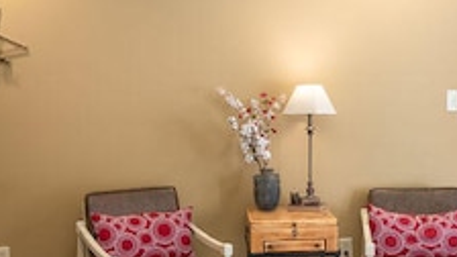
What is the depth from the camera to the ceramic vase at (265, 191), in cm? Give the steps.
Edges: (267, 166), (267, 211)
Real size across the line of sight ≈ 23.7 cm
Size in pixels = 211 − 166 = 45 px
Focal length ≈ 630 px
Distance from the camera = focal length × real size / size in pixels = 630 × 23.7 / 45 = 331.8 cm
